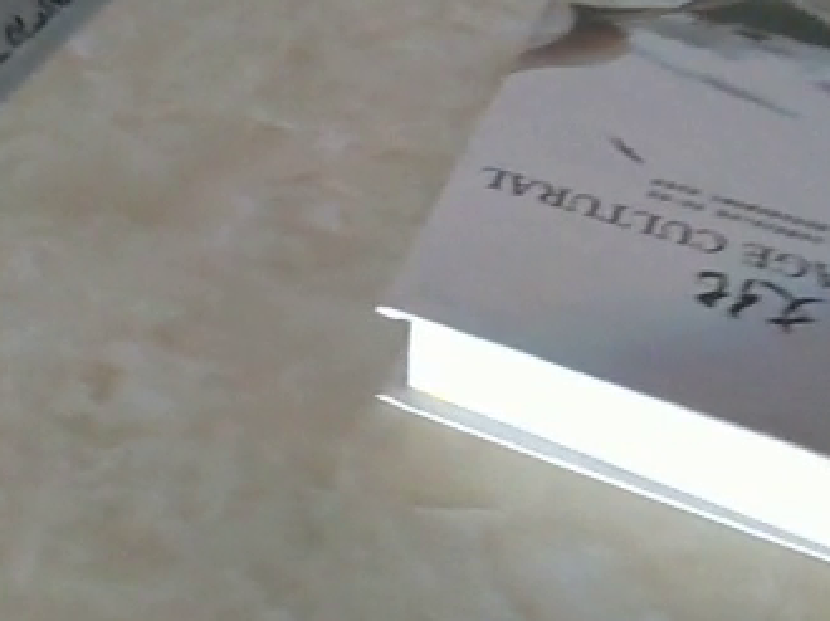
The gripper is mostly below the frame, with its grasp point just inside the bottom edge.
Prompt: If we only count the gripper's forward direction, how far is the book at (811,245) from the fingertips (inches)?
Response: Approximately 6.5 in.

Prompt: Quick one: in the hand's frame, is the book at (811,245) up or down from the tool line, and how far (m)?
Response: 0.040 m down.

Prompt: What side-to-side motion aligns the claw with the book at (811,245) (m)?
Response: 0.121 m to the right.

